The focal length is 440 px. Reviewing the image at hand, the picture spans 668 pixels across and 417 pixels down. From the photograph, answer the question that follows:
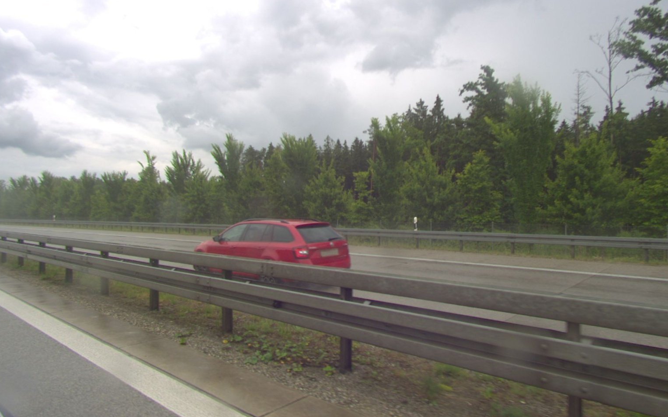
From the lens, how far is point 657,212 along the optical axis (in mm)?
15354

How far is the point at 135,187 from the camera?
44.8 meters

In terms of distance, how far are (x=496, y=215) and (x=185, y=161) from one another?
27986 millimetres

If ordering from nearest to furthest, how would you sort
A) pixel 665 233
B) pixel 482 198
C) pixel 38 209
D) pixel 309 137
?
pixel 665 233
pixel 482 198
pixel 309 137
pixel 38 209

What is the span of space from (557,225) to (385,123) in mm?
10008

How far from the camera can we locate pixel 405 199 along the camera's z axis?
21.2m

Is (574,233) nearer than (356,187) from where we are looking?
Yes

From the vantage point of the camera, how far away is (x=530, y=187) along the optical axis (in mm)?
18274

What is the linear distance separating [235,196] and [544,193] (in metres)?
20.8

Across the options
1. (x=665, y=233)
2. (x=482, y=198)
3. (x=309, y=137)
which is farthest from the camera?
(x=309, y=137)

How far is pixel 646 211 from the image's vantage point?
1579cm

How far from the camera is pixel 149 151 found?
44.0 metres

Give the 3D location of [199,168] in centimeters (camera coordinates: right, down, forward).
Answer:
(-1145, -335, 3758)

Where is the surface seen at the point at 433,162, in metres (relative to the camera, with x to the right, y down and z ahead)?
(4.91, -2.21, 21.27)

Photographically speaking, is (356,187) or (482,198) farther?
(356,187)

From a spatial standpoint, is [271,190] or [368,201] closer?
[368,201]

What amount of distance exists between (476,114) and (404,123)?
1929 centimetres

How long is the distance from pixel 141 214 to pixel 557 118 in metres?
37.3

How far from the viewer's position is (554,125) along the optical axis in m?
17.3

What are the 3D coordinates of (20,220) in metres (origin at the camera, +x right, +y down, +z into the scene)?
(-49.07, 1.74, 70.33)

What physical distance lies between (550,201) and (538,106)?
3.85 meters

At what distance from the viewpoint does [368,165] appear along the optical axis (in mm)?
24731

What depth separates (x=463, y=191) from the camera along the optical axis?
2075 centimetres
